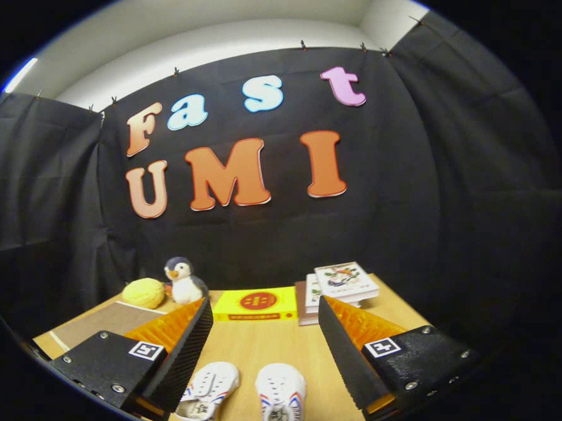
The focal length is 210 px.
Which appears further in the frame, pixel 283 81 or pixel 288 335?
pixel 283 81

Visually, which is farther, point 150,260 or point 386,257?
point 150,260

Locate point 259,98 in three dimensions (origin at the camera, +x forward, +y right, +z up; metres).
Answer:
(0.817, -0.086, 0.590)

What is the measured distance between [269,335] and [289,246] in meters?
0.451

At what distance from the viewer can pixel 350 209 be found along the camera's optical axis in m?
0.823

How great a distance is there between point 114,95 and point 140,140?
0.685 metres

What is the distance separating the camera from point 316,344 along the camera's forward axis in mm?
406

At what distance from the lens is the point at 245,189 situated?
2.797ft

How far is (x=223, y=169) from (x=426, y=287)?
1166 mm

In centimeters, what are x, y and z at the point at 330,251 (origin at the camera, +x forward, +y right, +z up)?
(84.3, 20.8, -19.5)

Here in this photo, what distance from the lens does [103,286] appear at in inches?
30.98

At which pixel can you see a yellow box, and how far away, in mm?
[255, 304], 592 mm

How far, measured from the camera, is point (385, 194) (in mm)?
798

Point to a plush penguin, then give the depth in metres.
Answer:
(183,280), 0.626 metres

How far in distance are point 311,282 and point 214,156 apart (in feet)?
2.327

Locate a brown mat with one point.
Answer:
(106, 320)

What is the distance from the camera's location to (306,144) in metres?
0.818

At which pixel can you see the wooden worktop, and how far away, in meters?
(264, 346), 0.416 meters

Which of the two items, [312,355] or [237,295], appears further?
[237,295]

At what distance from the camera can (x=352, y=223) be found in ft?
2.710

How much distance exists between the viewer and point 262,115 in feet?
2.694
